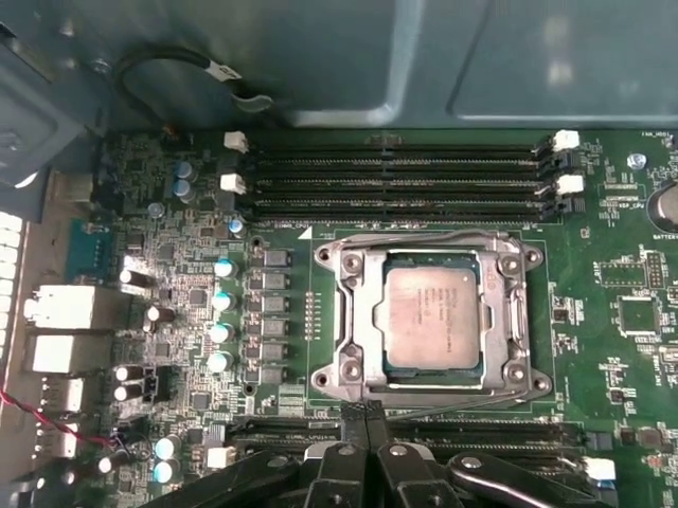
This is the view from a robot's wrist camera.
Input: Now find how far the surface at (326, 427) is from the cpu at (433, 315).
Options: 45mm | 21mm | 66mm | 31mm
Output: 66mm
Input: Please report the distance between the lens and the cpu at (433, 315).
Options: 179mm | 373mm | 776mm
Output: 179mm
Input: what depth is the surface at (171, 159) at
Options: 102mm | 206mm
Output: 206mm
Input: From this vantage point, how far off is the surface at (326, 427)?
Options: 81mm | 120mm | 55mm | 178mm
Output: 178mm
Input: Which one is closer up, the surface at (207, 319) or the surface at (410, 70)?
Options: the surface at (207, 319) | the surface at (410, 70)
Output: the surface at (410, 70)
